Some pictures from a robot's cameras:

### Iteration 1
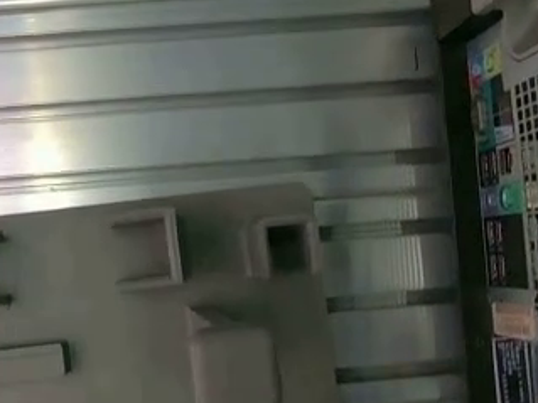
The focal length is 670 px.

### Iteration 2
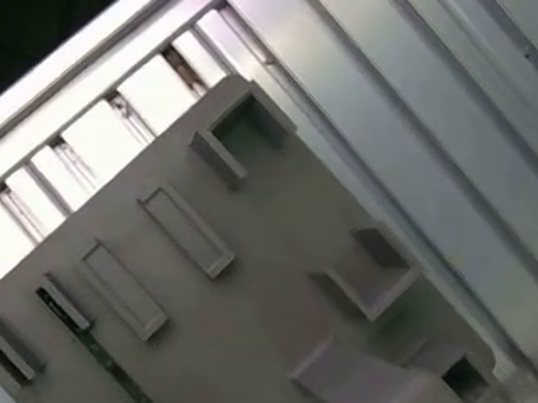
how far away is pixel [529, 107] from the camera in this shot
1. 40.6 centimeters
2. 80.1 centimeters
1. 40.6 centimeters

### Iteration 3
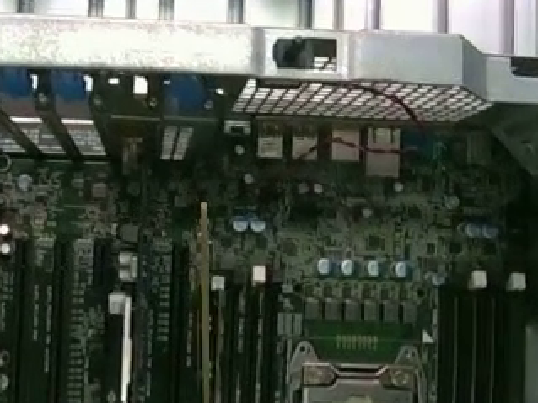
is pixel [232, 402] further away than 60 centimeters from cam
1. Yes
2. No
2. No
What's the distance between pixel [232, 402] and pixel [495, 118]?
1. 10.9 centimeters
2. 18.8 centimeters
2. 18.8 centimeters
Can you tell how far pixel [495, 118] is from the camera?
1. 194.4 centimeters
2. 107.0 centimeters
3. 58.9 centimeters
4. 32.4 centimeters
4. 32.4 centimeters
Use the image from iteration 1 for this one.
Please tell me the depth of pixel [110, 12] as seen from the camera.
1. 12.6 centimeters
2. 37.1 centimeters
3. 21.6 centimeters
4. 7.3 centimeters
2. 37.1 centimeters
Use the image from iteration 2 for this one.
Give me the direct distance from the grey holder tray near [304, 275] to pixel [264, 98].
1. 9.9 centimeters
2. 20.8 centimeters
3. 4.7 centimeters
1. 9.9 centimeters

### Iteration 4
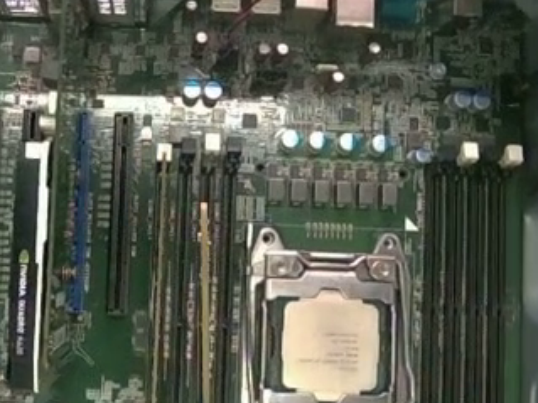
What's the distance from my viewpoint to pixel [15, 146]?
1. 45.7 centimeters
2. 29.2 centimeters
2. 29.2 centimeters

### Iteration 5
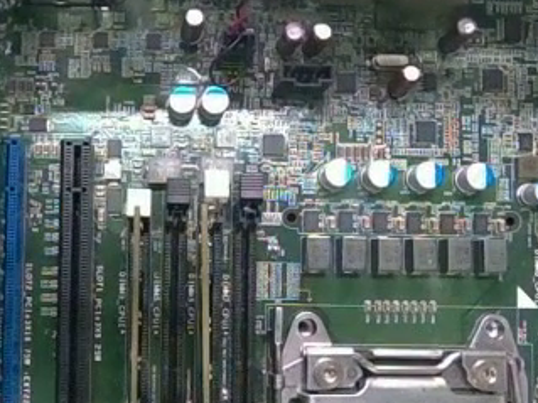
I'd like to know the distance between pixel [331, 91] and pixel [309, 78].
1.1 centimeters
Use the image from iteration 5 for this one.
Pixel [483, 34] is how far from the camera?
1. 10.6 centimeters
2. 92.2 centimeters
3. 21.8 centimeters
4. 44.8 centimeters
3. 21.8 centimeters
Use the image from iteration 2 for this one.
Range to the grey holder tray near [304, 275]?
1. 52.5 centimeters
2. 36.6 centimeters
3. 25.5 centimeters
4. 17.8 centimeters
2. 36.6 centimeters
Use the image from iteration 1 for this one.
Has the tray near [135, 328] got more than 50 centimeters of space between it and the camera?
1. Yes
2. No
2. No
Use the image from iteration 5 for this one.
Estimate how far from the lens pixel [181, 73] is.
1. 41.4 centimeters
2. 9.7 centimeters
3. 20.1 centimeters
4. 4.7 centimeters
3. 20.1 centimeters
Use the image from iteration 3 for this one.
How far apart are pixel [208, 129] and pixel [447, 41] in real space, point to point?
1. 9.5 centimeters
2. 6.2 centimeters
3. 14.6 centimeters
1. 9.5 centimeters
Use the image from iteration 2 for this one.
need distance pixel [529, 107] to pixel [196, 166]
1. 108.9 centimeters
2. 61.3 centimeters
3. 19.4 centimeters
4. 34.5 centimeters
3. 19.4 centimeters
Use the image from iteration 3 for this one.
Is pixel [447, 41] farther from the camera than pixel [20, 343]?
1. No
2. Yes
1. No
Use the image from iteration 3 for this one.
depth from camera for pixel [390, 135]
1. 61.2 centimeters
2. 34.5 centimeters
2. 34.5 centimeters
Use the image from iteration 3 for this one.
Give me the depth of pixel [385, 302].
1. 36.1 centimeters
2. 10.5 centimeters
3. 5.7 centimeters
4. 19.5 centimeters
1. 36.1 centimeters
